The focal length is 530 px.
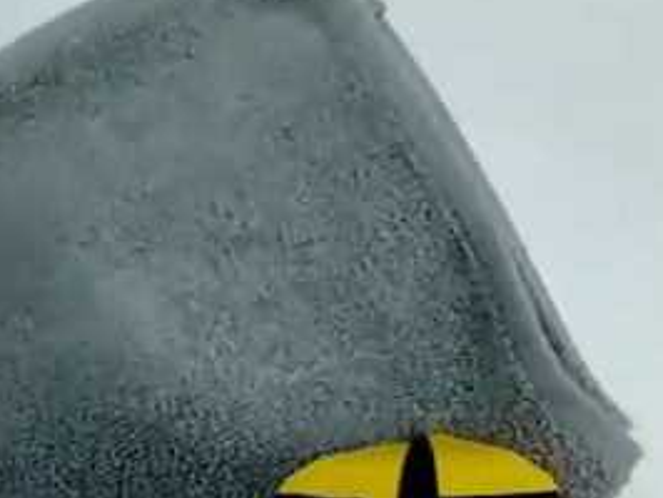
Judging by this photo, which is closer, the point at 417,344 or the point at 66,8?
the point at 417,344

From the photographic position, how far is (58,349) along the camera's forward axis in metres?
0.122

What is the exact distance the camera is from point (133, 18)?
0.467 ft

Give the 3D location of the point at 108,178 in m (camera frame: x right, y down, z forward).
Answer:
(-0.060, -0.018, 0.131)

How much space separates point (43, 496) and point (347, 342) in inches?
3.68

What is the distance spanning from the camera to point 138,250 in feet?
0.415

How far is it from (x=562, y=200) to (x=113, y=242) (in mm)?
123

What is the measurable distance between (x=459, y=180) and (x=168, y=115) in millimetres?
79

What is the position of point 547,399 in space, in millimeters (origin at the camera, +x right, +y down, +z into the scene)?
(50, 37, 114)

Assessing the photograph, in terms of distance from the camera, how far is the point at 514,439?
11.2 centimetres

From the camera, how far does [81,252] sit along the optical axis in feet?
0.416

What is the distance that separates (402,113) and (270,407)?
8.0 cm

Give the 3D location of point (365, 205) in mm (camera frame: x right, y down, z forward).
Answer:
(8, -10, 126)

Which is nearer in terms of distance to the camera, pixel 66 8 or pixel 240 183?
pixel 240 183

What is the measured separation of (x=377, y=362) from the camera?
118 mm

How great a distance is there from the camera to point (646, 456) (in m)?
0.126

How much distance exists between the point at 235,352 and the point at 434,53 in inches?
4.06

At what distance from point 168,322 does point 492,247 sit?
80 mm

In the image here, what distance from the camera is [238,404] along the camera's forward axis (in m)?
0.117

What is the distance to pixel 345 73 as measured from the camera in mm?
135

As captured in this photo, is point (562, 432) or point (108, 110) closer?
point (562, 432)
